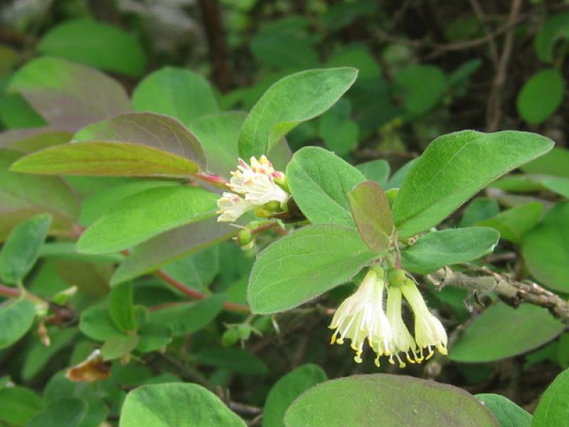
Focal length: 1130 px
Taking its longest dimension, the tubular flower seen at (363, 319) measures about 1.7 cm.
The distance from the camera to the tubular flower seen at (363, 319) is 20.5 cm.
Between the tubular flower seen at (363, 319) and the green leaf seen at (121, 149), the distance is 5.7 cm.
